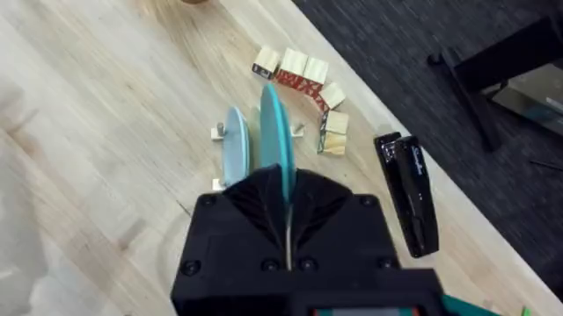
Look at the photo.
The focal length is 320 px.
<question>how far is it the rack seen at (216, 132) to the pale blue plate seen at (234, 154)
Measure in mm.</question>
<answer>66 mm.</answer>
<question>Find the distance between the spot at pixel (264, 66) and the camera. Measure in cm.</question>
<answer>43.4 cm.</answer>
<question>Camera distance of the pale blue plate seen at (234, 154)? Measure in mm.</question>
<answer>375 mm.</answer>
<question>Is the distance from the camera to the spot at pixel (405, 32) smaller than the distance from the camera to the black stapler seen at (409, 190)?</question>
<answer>No.</answer>
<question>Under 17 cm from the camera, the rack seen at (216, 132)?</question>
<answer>No.</answer>
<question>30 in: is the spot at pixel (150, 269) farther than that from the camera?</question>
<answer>No.</answer>
